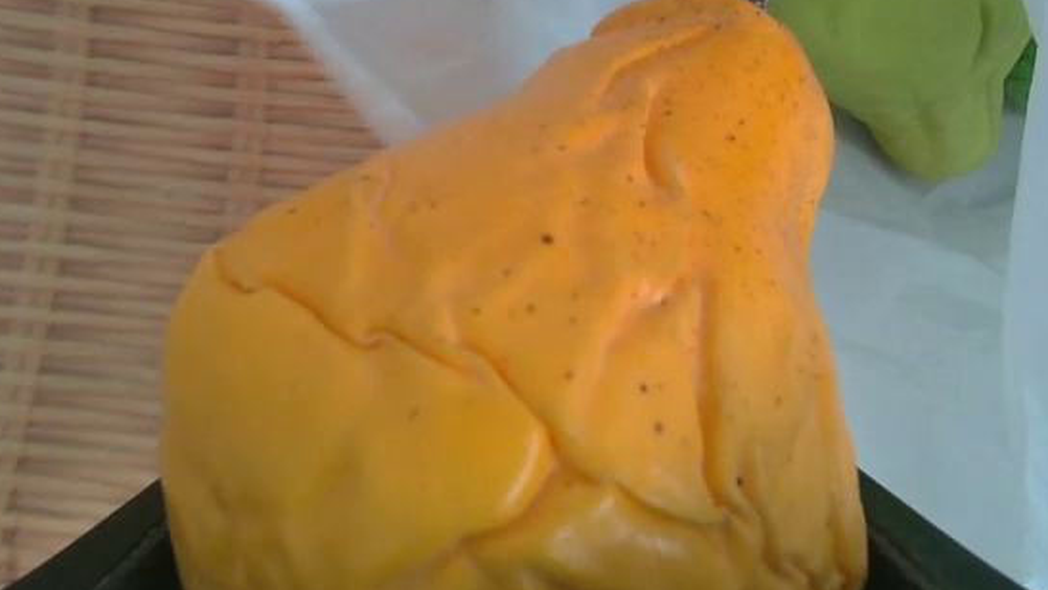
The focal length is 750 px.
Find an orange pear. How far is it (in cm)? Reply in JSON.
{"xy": [527, 376], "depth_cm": 6.0}
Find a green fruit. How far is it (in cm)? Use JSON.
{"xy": [911, 20], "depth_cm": 18.4}
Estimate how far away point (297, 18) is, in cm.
16.0
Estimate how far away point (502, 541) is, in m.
0.056
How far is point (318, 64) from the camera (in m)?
0.159
